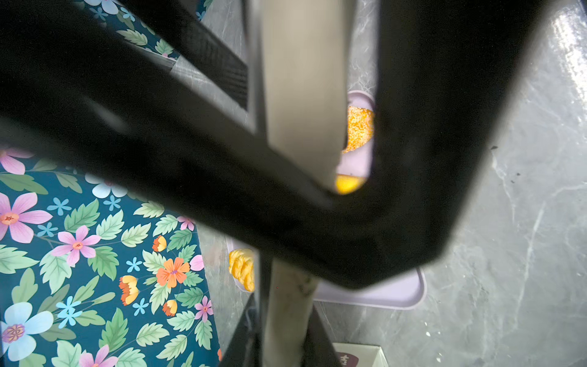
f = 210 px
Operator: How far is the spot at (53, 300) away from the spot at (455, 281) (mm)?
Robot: 676 millimeters
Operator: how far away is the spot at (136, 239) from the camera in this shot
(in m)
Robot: 0.520 meters
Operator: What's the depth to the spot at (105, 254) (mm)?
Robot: 472 millimeters
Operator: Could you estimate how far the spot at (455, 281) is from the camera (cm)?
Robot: 22.7 centimeters
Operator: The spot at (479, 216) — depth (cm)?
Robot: 21.1 centimeters
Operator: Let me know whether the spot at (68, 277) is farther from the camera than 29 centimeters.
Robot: Yes
